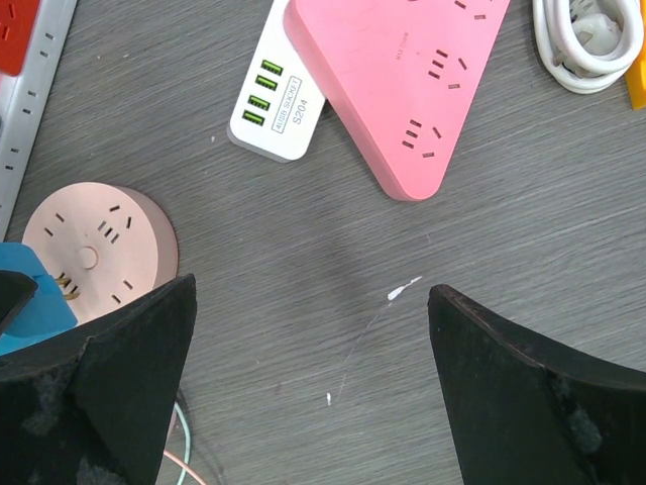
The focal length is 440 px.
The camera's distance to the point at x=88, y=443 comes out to 8.3 cm.
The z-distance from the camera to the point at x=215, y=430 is 30.3 cm.
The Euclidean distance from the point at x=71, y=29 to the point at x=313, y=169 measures 21.1 cm.
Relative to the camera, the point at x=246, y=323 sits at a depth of 30.0 cm.
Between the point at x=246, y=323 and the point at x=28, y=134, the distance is 20.9 cm.
